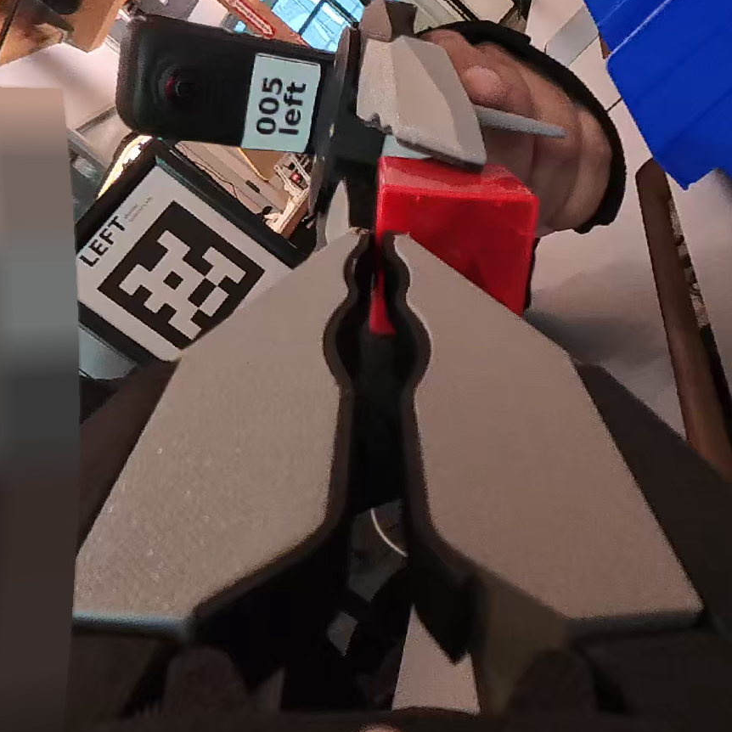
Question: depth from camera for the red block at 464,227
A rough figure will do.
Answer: roughly 13 centimeters

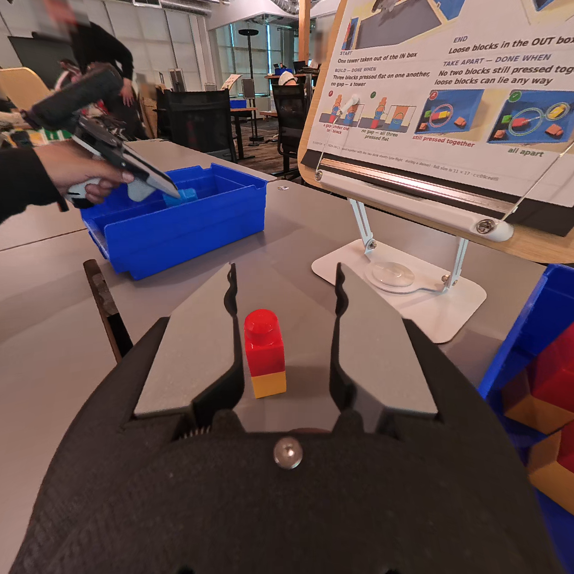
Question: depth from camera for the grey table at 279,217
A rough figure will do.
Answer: roughly 57 centimeters

